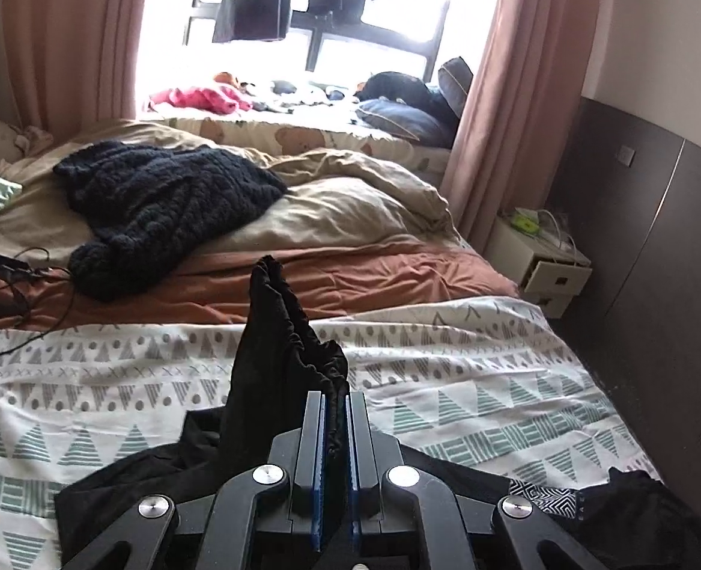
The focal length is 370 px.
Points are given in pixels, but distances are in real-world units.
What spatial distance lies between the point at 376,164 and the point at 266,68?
45.58 inches

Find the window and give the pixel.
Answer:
(411, 1)

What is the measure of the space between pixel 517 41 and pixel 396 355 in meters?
1.315

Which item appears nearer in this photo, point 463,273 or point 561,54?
point 463,273

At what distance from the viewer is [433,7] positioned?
72.74 inches

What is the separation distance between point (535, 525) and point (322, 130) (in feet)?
4.728

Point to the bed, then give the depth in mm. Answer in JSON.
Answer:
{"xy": [28, 418], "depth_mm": 351}

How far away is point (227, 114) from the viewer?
1.273m

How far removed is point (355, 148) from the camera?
54.75 inches

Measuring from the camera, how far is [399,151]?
1.448 m

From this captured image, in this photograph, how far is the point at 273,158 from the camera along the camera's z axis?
1183 millimetres

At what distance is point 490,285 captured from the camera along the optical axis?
0.865 metres

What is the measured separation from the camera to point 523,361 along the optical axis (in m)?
0.695

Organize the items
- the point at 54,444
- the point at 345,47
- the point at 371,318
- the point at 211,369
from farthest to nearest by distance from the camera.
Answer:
the point at 345,47 → the point at 371,318 → the point at 211,369 → the point at 54,444

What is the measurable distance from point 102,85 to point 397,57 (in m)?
1.772

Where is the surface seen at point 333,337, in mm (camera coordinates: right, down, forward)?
(-29, 91, 637)

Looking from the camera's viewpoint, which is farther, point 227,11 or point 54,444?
point 227,11

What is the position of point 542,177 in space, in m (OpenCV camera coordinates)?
(0.917, -0.519, 1.541)

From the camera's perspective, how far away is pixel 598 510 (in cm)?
37.9
